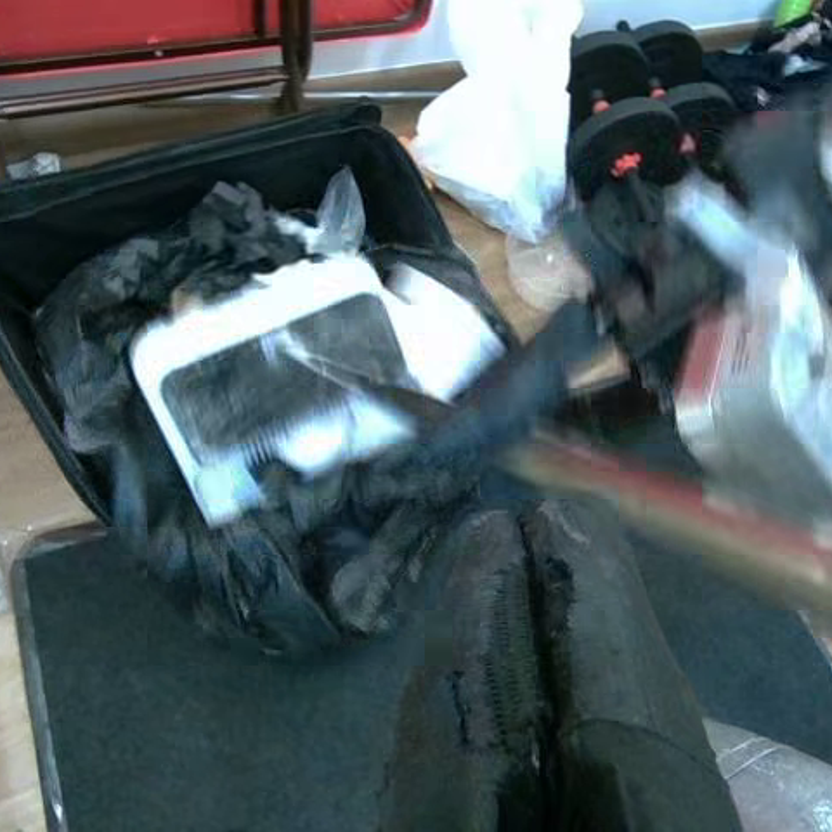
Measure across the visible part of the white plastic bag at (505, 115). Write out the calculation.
Actual span ≈ 21.8 cm
Endpoints: (425, 108), (567, 122)
Apparent span = √((567 − 425)² + (122 − 108)²) = 143 px
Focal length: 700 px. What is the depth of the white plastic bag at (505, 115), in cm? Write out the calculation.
Depth = focal length × actual span ÷ apparent span = 700 × 21.8 ÷ 143 = 106.7 cm
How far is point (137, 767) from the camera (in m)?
0.720
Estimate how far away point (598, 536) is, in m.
0.080
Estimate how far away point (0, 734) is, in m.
0.707
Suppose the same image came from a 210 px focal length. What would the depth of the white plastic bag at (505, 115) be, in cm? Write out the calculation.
Depth = focal length × actual span ÷ apparent span = 210 × 21.8 ÷ 143 = 32.0 cm
